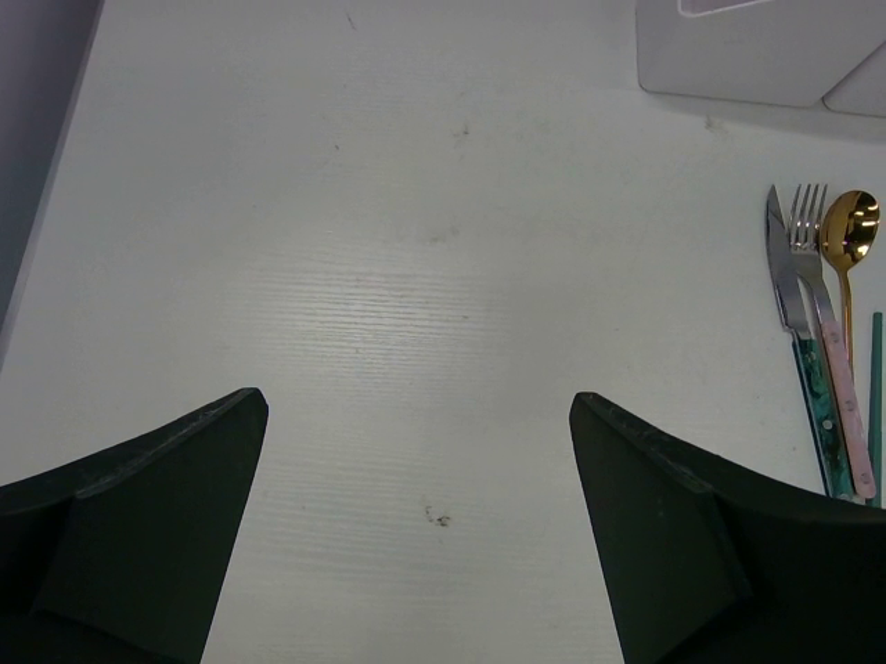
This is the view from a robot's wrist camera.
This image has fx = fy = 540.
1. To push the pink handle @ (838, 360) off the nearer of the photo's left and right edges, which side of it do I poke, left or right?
left
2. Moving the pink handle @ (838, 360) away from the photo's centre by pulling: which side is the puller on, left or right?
right
